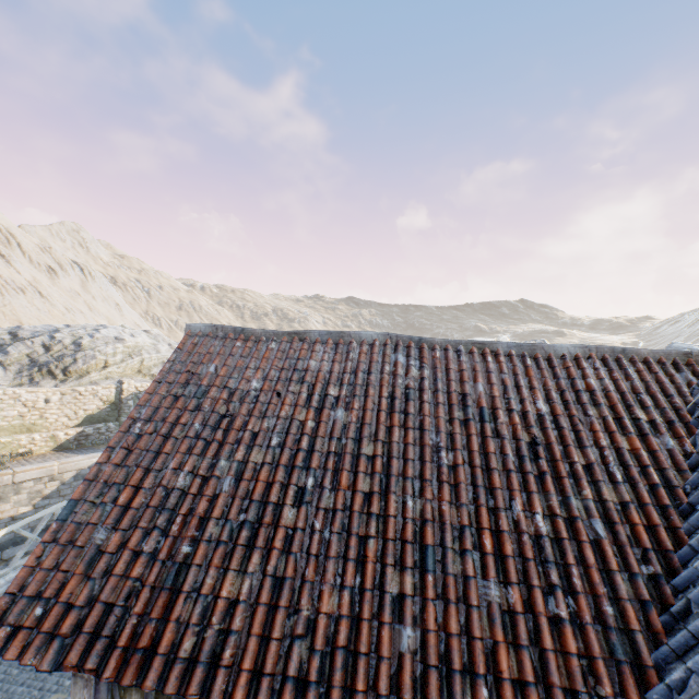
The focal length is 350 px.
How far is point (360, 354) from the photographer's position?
534 centimetres

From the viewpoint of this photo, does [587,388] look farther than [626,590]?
Yes

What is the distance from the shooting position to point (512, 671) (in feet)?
9.15

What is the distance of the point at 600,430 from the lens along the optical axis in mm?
4254

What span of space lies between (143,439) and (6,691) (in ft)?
17.4

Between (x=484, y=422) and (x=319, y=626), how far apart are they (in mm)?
2816

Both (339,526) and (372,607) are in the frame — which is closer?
(372,607)

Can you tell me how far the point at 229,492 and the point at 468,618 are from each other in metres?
2.65

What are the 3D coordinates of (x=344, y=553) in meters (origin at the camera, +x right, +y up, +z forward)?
(-0.05, -2.00, 3.44)

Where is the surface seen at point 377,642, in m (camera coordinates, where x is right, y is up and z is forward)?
(0.23, -2.47, 2.94)

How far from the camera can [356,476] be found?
156 inches

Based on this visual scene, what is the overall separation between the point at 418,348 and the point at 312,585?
11.2 feet

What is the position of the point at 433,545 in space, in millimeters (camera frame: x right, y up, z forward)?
(821, -1927, 3436)

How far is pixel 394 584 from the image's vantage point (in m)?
3.24

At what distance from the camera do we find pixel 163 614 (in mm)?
3160

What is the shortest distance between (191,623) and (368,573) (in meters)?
1.60

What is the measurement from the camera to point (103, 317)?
7000cm

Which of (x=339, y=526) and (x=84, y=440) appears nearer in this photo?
(x=339, y=526)

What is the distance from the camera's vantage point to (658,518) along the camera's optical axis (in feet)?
11.5

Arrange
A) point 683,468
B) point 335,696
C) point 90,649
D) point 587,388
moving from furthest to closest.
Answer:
point 587,388 > point 683,468 > point 90,649 > point 335,696

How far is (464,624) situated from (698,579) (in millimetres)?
2055

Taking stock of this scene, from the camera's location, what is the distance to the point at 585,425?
437cm

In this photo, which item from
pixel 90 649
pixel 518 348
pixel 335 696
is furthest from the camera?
pixel 518 348
